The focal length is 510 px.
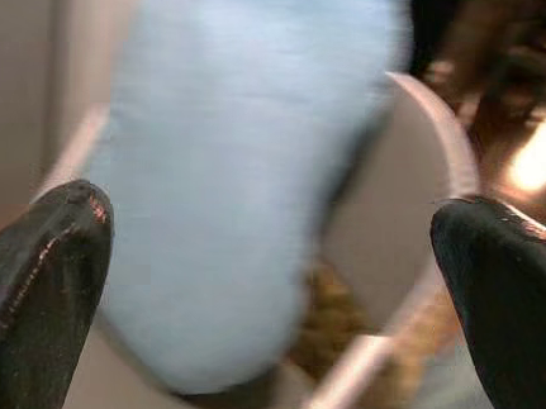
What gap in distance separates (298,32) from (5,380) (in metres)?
0.416

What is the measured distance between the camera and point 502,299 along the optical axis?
8.4cm

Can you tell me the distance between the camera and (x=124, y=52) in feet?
1.714

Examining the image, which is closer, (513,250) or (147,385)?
(513,250)

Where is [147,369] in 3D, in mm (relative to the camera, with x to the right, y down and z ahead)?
(-129, 170, 525)

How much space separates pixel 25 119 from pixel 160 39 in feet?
1.394

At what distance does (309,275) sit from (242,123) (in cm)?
14.7

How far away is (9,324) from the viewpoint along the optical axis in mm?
61

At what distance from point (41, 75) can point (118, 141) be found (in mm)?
366

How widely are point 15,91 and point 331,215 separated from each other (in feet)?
1.898

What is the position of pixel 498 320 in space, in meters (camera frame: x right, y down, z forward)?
(0.036, 0.019, 0.085)

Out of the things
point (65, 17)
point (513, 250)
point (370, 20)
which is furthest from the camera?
point (65, 17)

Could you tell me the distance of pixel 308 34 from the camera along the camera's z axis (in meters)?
0.433

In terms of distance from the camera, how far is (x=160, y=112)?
1.627 ft

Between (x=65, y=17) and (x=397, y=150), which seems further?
(x=65, y=17)

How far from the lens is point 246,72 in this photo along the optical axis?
17.80 inches

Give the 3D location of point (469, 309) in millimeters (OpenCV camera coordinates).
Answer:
(35, 19, 95)

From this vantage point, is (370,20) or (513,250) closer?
(513,250)

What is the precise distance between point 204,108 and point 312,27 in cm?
12.1

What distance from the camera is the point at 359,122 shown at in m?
0.421

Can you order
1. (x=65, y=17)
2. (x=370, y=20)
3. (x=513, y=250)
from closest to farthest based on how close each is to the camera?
(x=513, y=250), (x=370, y=20), (x=65, y=17)

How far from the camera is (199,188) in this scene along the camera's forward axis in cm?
47.4

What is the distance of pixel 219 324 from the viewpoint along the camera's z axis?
46.8 cm
